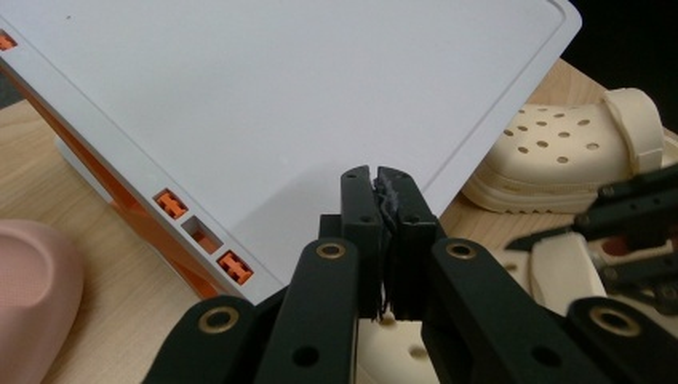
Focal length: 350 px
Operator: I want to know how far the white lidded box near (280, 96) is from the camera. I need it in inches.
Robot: 5
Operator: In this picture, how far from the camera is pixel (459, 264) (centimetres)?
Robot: 7
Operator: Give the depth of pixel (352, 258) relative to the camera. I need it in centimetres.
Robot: 7
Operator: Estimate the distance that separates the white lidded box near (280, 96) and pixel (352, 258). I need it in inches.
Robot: 3
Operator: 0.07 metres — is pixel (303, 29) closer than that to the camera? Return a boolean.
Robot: false
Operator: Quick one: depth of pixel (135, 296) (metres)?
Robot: 0.24
